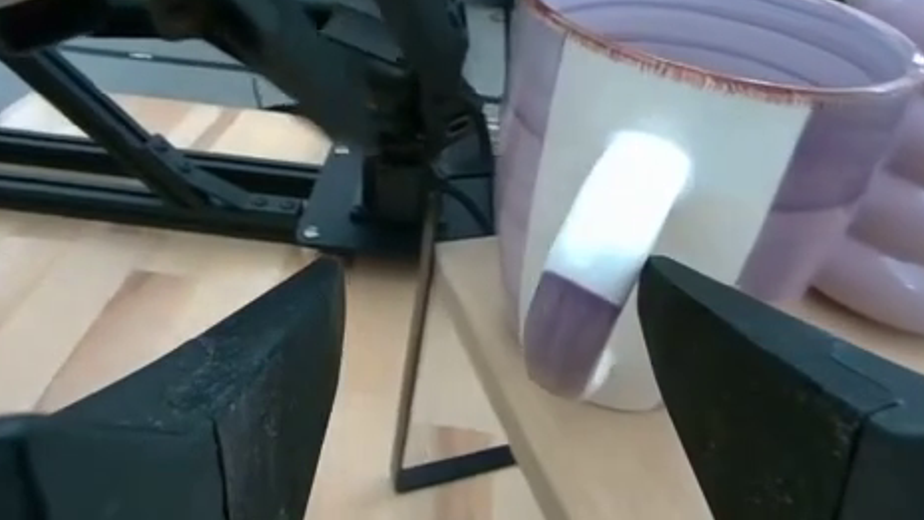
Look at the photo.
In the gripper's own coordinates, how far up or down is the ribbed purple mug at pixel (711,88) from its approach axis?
up by 1 inch
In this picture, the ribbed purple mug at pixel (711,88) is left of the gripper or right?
right
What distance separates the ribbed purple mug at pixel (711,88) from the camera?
approx. 4 inches
